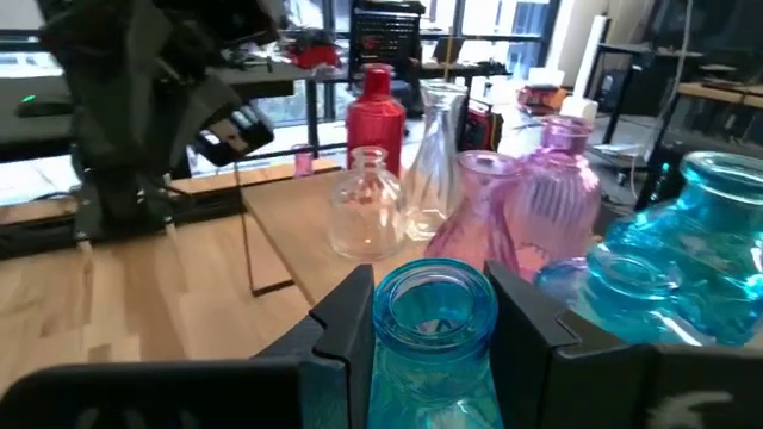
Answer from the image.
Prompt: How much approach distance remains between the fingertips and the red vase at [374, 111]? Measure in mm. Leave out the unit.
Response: 296

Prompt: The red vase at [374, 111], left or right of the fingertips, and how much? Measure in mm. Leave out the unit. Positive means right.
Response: -26

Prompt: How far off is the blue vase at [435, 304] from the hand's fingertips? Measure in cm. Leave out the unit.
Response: 1.0

